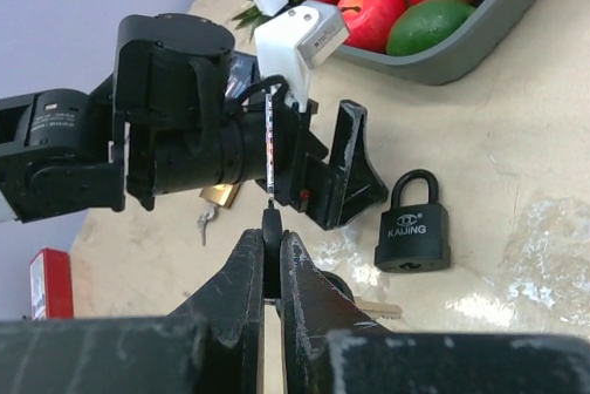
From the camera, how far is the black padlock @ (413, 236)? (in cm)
35.4 cm
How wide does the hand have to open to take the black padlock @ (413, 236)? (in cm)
5.3 cm
